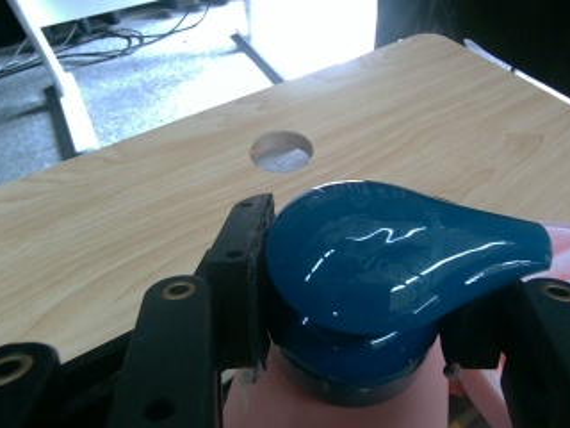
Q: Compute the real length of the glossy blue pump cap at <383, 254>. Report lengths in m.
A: 0.056 m
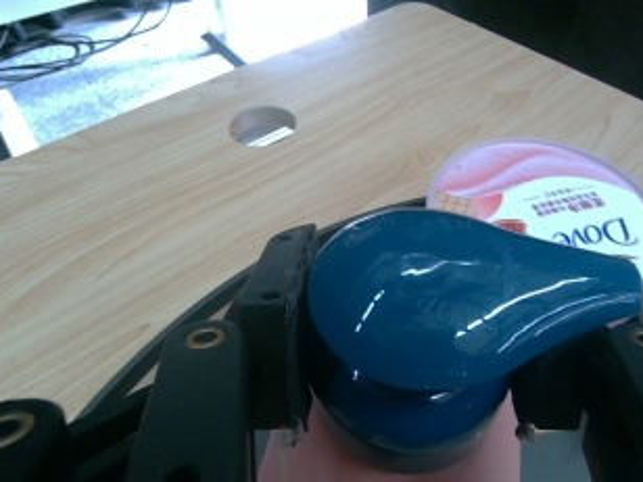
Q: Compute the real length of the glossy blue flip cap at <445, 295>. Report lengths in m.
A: 0.046 m
